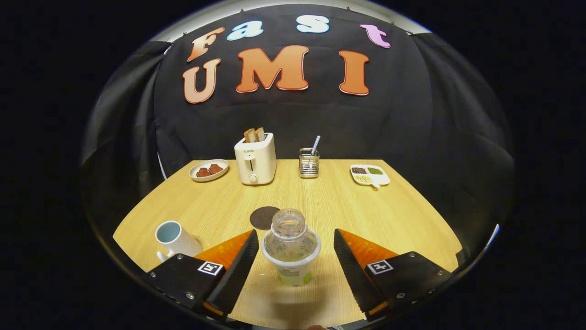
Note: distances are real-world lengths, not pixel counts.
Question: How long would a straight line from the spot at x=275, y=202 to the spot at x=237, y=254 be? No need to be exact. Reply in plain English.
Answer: approx 333 mm

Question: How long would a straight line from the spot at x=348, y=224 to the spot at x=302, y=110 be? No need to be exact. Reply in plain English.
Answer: approx 565 mm

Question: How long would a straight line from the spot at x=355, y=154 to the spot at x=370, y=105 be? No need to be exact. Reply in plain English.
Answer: approx 300 mm

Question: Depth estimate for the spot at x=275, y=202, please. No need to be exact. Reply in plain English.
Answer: The depth is 423 mm.

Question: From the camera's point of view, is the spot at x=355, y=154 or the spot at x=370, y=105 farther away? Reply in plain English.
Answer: The spot at x=355, y=154 is deeper.

